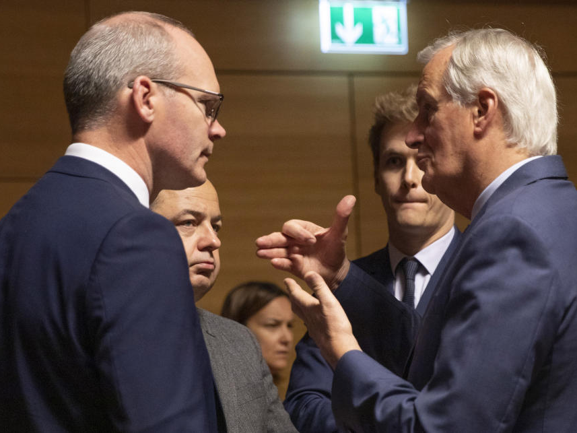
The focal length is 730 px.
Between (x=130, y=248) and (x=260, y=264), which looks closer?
(x=130, y=248)

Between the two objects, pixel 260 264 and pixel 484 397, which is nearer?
pixel 484 397

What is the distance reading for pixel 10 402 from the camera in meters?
1.27

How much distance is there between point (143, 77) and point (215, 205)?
2.92ft

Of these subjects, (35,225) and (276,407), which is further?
(276,407)

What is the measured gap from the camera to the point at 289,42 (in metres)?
4.46

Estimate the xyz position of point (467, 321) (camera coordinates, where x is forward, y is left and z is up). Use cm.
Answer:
(139, -34, -20)

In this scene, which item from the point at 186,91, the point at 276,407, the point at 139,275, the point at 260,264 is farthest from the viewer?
the point at 260,264

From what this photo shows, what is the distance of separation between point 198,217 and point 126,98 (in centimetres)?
84

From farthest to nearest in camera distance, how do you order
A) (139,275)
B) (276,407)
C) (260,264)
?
1. (260,264)
2. (276,407)
3. (139,275)

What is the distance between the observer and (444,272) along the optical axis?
1571 millimetres

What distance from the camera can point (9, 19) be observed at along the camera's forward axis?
405 centimetres

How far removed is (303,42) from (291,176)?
825 mm

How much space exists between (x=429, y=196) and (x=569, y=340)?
118cm

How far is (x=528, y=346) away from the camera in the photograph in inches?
53.1

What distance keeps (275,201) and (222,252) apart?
457 millimetres

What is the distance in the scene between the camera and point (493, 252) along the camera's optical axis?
55.0 inches

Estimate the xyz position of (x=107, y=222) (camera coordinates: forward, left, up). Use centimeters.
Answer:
(123, 31, -1)

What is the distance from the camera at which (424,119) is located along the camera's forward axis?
180 centimetres

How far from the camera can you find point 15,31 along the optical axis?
406 cm

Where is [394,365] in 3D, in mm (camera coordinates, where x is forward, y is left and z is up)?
(2178, -316, -445)

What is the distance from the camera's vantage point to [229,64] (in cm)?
439

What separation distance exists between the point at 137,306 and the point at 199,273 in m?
1.01
